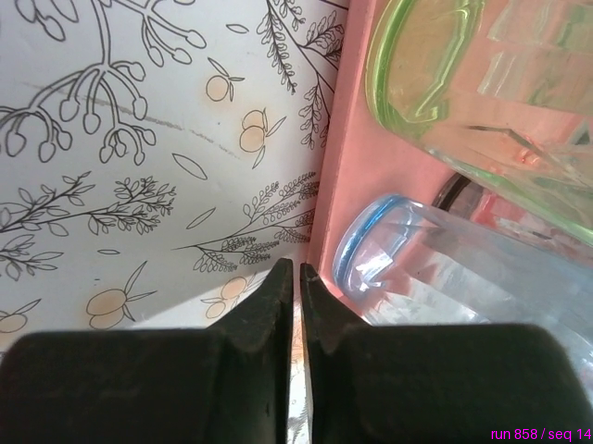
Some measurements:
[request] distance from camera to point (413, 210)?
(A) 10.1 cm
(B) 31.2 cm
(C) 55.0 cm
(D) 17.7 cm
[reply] D
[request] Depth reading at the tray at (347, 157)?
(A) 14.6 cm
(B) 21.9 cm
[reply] A
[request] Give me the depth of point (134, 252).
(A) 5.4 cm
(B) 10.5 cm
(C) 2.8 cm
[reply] B
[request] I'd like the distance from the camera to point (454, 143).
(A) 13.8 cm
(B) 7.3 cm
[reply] A
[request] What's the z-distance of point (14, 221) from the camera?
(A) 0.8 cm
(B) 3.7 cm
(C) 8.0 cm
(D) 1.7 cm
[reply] C
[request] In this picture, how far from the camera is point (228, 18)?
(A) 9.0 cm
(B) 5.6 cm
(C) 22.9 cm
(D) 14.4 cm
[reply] A
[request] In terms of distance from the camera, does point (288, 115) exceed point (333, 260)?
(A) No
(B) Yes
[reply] A
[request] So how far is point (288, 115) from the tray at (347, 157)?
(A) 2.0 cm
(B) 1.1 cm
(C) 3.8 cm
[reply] C
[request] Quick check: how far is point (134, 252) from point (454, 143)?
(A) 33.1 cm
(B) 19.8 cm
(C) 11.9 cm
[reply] C
